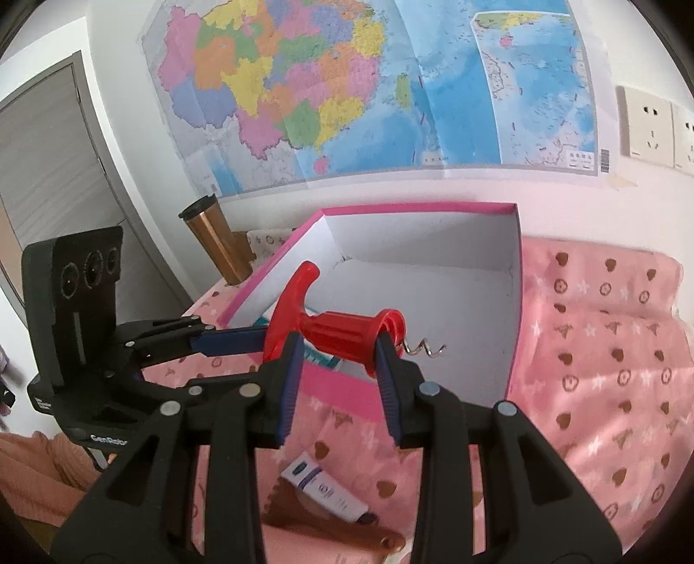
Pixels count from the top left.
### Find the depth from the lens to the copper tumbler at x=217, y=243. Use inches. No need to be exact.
Looks like 20 inches.

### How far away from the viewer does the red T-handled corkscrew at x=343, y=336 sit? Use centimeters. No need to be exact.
13 centimeters from the camera.

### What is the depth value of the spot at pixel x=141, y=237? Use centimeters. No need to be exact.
Its depth is about 116 centimeters.

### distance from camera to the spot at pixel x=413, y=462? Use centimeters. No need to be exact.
Somewhere near 19 centimeters.

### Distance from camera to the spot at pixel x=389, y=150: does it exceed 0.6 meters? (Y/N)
N

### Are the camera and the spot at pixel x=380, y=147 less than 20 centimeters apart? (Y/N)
N

